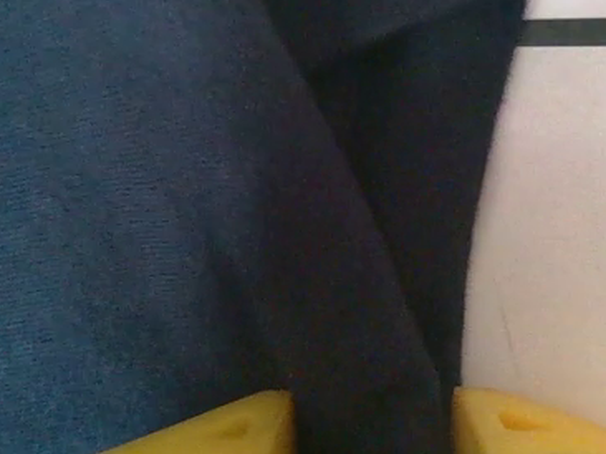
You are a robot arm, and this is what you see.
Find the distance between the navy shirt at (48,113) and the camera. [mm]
98 millimetres
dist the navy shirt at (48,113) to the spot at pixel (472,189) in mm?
62 millimetres
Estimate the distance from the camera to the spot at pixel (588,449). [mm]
70 millimetres
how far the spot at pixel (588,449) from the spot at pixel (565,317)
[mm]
23 millimetres
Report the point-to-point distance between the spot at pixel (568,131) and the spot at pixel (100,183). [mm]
67 millimetres
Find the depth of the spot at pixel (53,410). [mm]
99 millimetres
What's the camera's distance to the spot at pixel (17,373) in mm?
101 millimetres
